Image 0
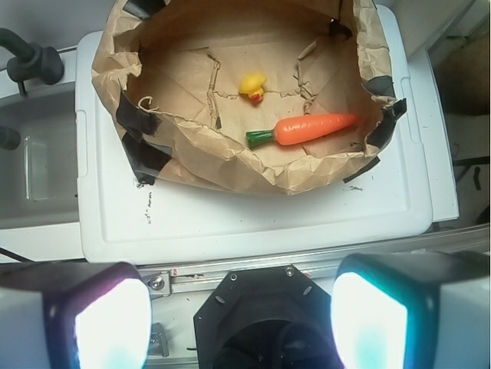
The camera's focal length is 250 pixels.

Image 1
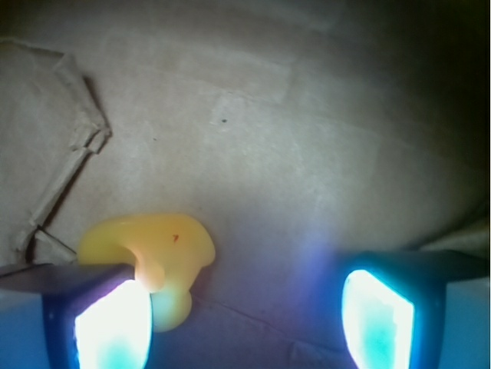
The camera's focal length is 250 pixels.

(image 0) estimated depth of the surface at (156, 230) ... 298 millimetres
